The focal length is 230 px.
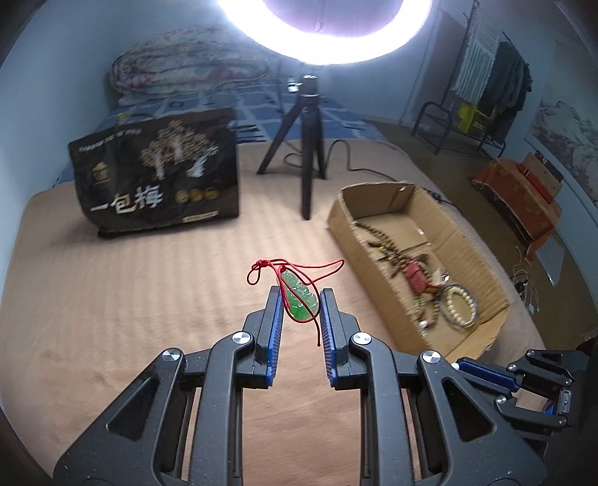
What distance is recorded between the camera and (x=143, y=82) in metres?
0.612

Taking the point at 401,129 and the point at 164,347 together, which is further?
the point at 401,129

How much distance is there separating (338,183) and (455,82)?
5.776 ft

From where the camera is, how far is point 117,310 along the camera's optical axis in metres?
0.194

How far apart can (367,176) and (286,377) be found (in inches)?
15.72

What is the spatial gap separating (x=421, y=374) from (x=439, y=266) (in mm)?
309

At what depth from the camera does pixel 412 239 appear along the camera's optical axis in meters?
0.336

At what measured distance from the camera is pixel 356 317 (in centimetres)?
24.5

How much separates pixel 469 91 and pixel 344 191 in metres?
2.036

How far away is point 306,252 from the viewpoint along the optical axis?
29.8 centimetres

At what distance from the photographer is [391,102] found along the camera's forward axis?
166.2 centimetres

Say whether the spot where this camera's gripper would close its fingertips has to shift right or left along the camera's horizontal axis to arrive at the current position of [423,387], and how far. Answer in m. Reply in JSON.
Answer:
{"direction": "right", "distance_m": 0.041}

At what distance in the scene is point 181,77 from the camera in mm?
691

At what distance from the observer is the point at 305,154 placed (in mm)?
306

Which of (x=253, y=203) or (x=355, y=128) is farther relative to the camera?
(x=355, y=128)

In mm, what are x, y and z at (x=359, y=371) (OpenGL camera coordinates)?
(20, -46, -67)

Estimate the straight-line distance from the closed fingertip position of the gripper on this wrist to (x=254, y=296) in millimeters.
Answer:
129

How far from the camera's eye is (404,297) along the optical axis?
26.6 cm

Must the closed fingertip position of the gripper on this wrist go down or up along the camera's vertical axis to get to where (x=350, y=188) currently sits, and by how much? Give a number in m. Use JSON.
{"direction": "up", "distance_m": 0.099}

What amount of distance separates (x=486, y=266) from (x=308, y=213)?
28.2cm

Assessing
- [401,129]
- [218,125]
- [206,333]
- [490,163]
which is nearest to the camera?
[206,333]

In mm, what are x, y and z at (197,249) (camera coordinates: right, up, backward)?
(-130, -17, -273)

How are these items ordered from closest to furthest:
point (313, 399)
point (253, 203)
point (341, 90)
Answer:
point (313, 399), point (253, 203), point (341, 90)

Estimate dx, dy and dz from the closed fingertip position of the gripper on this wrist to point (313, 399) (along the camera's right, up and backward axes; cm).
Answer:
(1.3, -12.1, -4.9)

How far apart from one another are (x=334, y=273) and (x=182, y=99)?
0.862 m

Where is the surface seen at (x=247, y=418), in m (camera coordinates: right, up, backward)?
(-0.047, -0.166, -0.157)

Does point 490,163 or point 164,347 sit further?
point 490,163
